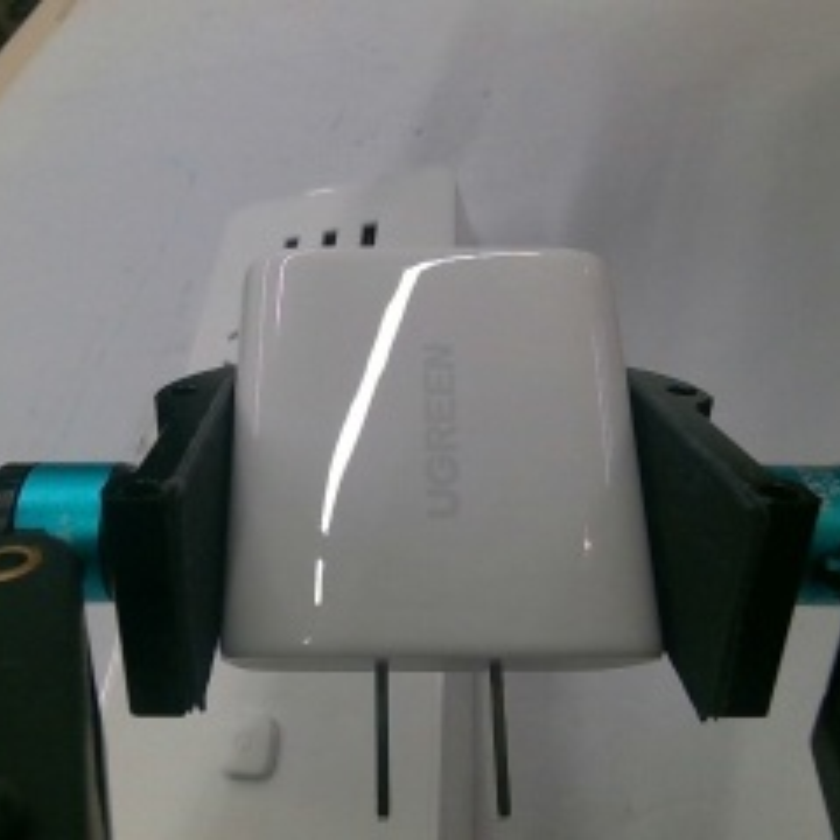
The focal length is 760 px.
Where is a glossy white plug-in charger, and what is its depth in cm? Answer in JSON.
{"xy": [435, 526], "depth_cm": 8.8}
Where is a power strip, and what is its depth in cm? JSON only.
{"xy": [288, 722], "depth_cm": 16.7}
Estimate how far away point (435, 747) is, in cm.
15.5
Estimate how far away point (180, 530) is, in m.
0.076
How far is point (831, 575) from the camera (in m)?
0.079
